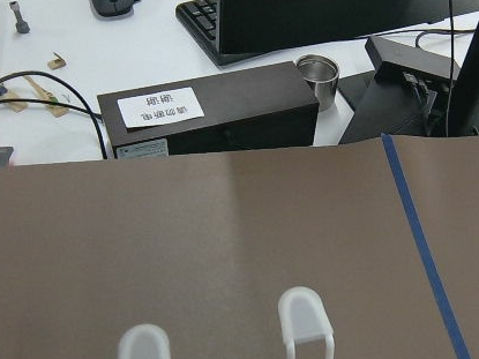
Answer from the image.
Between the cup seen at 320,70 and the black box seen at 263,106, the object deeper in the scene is the cup.
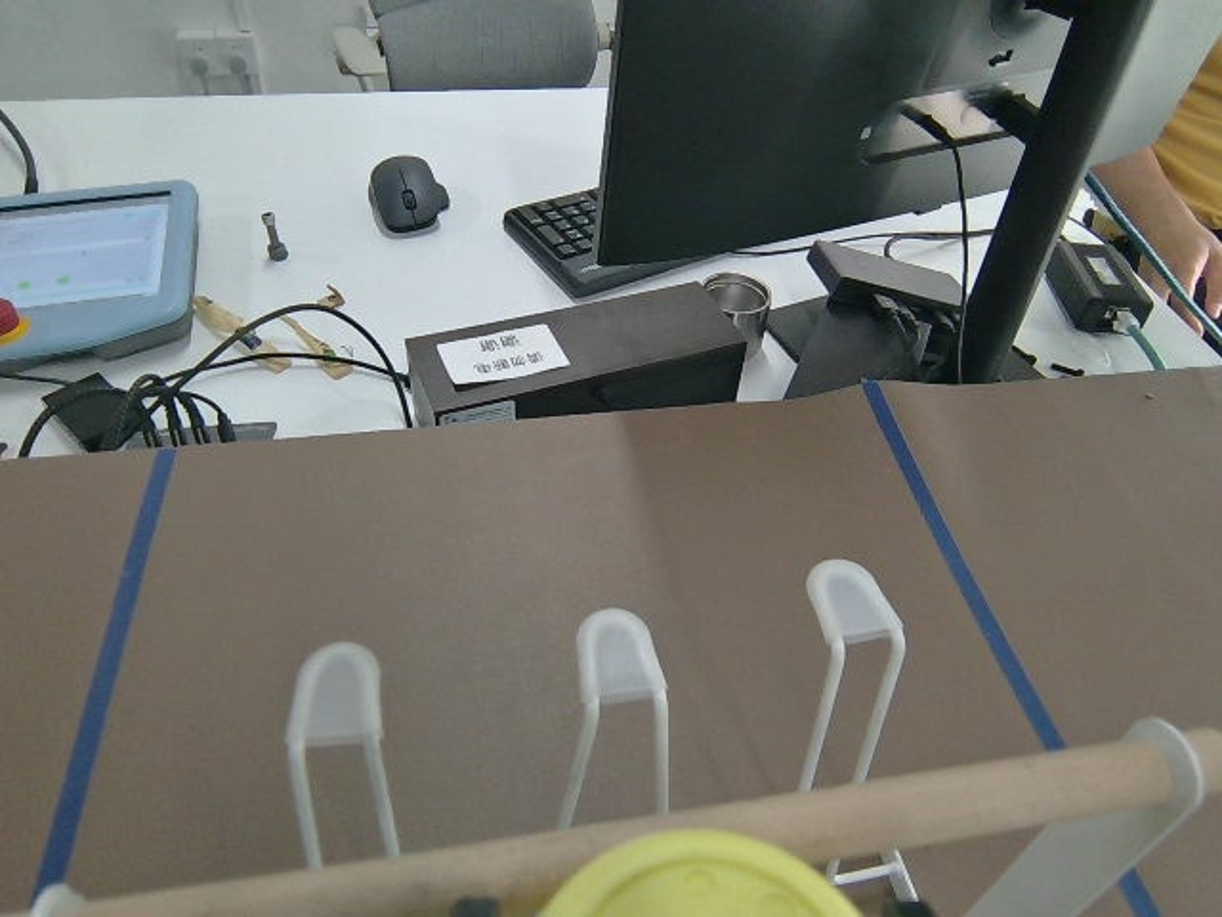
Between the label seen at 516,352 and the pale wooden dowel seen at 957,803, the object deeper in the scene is the label.
